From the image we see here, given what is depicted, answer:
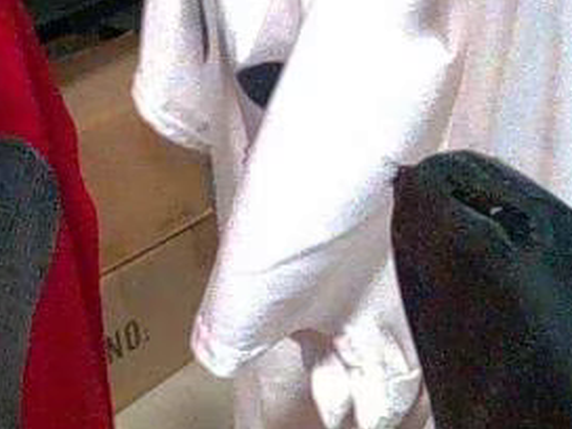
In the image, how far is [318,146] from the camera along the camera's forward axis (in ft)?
1.18

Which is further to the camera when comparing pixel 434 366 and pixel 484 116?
pixel 484 116

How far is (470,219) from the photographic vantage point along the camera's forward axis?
8.9 centimetres

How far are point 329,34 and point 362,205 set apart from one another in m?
0.07

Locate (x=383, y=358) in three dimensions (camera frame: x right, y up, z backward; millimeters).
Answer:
(47, -71, -451)

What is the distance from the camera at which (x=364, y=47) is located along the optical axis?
0.35 m

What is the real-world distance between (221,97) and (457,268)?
0.44m

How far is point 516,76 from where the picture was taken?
34.4cm

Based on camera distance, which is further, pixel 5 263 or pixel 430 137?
pixel 430 137

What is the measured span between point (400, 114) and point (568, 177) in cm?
6.8

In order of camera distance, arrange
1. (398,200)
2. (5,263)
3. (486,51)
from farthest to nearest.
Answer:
(486,51), (398,200), (5,263)

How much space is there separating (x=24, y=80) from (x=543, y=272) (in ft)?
1.17

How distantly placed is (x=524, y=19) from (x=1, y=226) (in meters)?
0.29

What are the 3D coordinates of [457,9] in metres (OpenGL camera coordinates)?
(0.067, 0.081, -0.348)

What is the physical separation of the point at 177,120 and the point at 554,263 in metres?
0.49

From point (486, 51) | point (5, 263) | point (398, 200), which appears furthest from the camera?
point (486, 51)

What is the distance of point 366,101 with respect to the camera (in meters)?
0.35

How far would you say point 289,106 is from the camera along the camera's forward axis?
0.36 meters

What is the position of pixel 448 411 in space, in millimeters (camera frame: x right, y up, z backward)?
(16, -19, -92)

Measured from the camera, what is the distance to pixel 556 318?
7.4 centimetres

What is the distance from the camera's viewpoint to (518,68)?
1.124 feet

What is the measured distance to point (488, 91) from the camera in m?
0.35

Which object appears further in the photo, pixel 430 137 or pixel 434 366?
pixel 430 137
